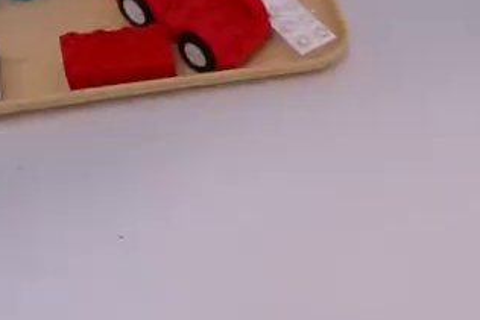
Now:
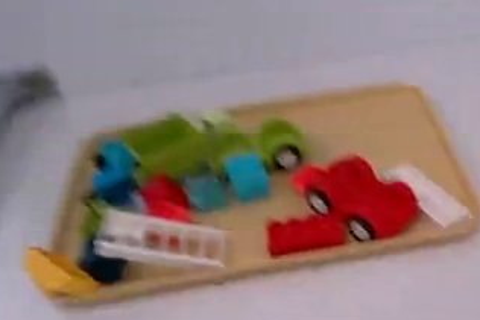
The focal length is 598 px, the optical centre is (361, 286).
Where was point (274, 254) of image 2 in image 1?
[74, 83]
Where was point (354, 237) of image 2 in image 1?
[188, 64]
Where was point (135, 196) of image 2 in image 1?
out of view
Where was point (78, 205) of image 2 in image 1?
out of view
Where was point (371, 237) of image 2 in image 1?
[210, 65]
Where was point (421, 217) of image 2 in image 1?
[274, 39]
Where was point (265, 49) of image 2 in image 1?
out of view
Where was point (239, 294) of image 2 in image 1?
[29, 139]
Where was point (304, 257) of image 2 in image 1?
[119, 88]
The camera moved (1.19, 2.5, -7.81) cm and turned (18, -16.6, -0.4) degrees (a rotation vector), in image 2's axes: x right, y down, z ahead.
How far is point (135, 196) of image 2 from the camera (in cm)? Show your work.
Same point in image 1: out of view, so can't triangulate
Depth by eye ~ 55.1 cm
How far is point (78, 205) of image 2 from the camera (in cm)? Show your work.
Same point in image 1: out of view, so can't triangulate
Depth by eye ~ 57.7 cm
